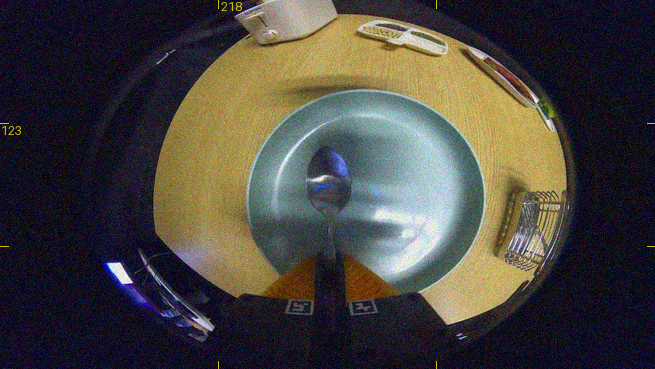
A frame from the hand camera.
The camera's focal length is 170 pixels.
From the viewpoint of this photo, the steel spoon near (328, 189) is 133 mm away.
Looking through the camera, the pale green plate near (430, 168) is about 131 mm away.
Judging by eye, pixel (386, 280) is 130 mm from the camera.
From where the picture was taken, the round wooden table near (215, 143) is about 179 mm away.
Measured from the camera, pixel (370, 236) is 140 mm away.
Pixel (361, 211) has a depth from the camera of 142 mm.
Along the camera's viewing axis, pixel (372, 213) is 140 mm out.
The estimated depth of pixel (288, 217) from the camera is 149 mm.
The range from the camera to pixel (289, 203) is 149 mm.
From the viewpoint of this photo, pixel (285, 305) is 60 mm away.
